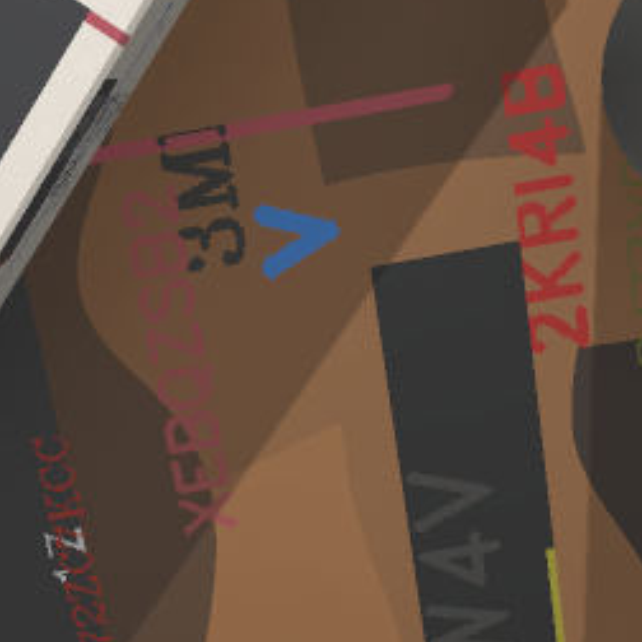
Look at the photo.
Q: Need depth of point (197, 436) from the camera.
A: 0.233 metres, roughly.
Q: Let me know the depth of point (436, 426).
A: The camera is 0.238 metres from point (436, 426).
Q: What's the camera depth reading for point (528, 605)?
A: The depth is 0.248 metres.
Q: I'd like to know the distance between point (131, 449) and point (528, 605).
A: 0.089 metres
